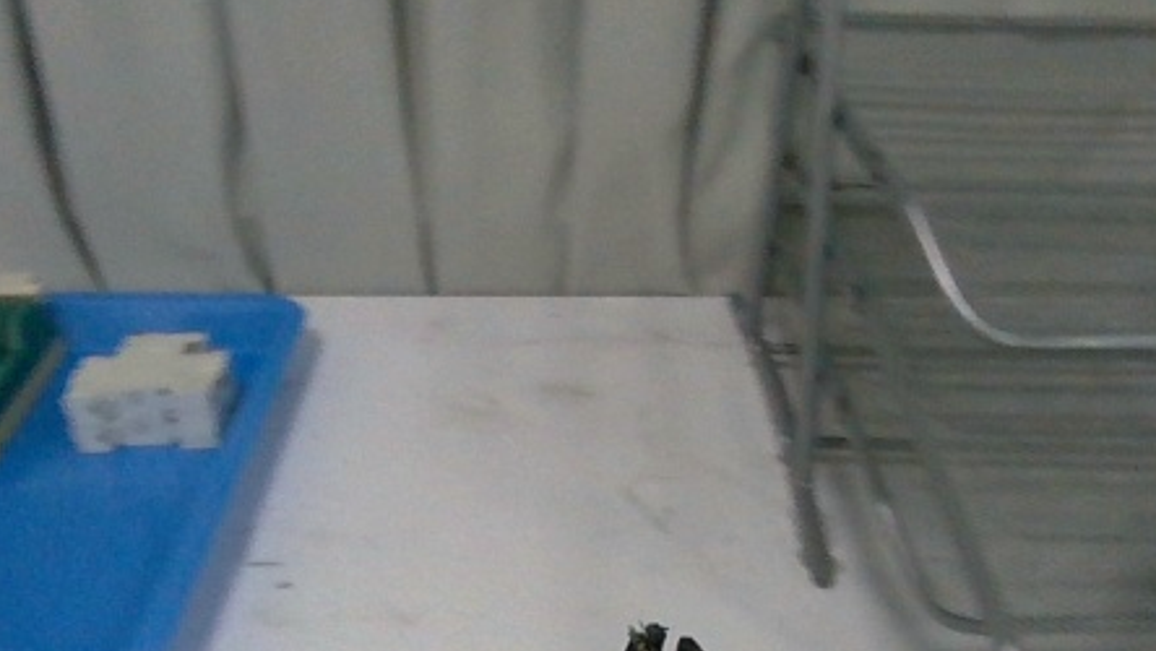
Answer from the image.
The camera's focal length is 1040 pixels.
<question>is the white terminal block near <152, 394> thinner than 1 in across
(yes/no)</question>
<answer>No</answer>
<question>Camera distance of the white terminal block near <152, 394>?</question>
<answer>550 mm</answer>
